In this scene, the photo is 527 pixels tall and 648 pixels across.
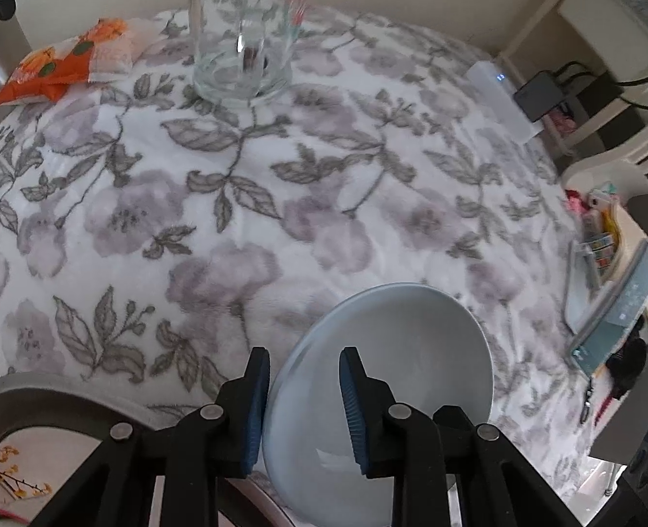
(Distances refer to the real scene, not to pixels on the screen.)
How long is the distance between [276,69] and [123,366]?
232mm

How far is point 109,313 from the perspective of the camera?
0.15 metres

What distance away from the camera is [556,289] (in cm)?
24.7

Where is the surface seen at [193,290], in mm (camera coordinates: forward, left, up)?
(168, 79, -16)

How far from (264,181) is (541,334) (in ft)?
0.92

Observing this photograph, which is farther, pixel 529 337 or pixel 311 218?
pixel 529 337

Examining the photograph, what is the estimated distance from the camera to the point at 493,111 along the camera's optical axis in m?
0.29

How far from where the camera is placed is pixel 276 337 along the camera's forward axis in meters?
0.17

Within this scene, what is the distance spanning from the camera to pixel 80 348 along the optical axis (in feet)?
0.46

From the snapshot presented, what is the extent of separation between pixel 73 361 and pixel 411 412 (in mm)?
197

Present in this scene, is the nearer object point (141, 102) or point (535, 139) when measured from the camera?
point (141, 102)

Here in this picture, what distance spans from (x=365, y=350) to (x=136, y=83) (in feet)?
0.89

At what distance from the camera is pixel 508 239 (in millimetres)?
241

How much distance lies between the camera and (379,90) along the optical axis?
0.25 m

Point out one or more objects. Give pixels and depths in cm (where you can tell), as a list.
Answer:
- grey-rimmed plate [11, 408]
- orange snack packet [64, 62]
- glass mug [249, 33]
- pale blue bowl [400, 359]: 14.1 cm

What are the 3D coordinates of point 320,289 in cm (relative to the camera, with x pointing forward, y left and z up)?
(18.6, 0.2, -1.6)

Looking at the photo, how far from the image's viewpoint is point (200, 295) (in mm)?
168

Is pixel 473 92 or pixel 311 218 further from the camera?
pixel 473 92
